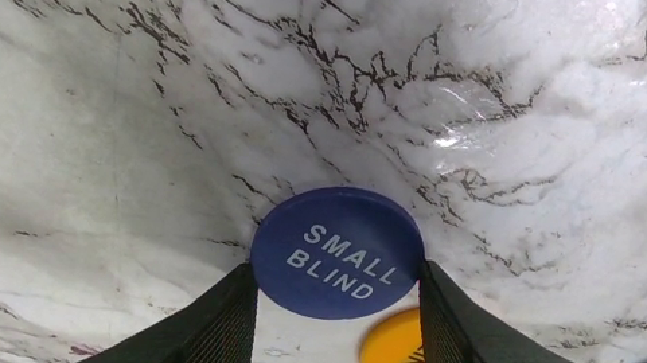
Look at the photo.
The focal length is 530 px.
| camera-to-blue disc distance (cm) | 14.1 |
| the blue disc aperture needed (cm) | 4.7 |
